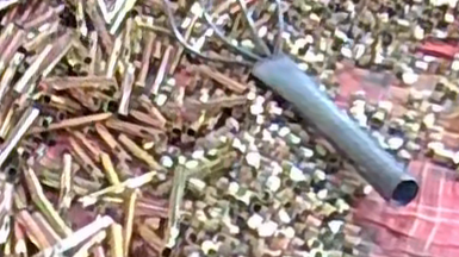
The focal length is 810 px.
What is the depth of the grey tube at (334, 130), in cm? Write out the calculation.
Edges: (263, 58), (414, 199)
Real size: about 16.3 cm
Size in the image = sqrt((414 - 263)^2 + (199 - 58)^2) = 207 px
Depth = focal length * real size / size in the image = 810 * 16.3 / 207 = 63.8 cm
